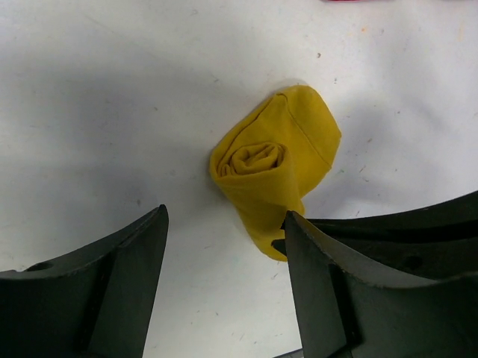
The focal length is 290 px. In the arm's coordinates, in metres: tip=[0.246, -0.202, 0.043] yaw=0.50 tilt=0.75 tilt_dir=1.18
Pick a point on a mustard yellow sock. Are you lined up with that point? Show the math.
Mustard yellow sock: pixel (274, 156)
Spot straight below the gripper: (195, 190)
Offset right in the image ≈ 0.037 m
Offset up in the image ≈ 0.022 m
Image right, in the arm's axes = (cos(yaw), sin(yaw)) = (cos(0.50), sin(0.50)) = (0.878, 0.479)
Image up, in the arm's axes = (-sin(yaw), cos(yaw)) = (-0.479, 0.878)
Move = offset right * image right + offset up * image up = 0.037 * (0.878, 0.479) + 0.022 * (-0.479, 0.878) = (0.022, 0.037) m
Target = tip + move = (0.246, -0.202) + (0.022, 0.037) = (0.268, -0.165) m
Distance to move = sqrt(0.022^2 + 0.037^2) = 0.043 m
Lined up (within 0.02 m)? 0.043 >= 0.02, so no
